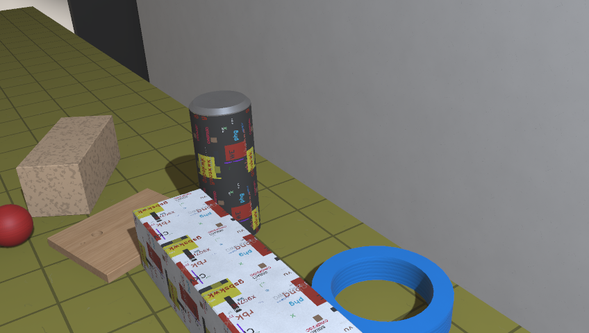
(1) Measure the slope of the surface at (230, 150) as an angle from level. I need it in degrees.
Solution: 90°
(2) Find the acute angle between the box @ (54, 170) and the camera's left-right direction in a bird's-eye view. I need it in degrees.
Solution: 88°
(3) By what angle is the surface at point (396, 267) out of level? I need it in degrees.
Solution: 90°
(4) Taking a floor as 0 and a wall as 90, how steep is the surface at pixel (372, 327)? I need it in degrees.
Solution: 0°
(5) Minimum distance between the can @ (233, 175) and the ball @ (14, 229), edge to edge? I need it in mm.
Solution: 162 mm
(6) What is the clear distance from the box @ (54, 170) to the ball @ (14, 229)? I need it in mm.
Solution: 26 mm
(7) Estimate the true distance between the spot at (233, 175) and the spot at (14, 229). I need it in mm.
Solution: 210 mm
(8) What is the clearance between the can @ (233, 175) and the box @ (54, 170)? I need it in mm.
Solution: 130 mm
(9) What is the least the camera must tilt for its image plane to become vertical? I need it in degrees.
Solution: 27°
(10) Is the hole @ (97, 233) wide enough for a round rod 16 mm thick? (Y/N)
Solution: N
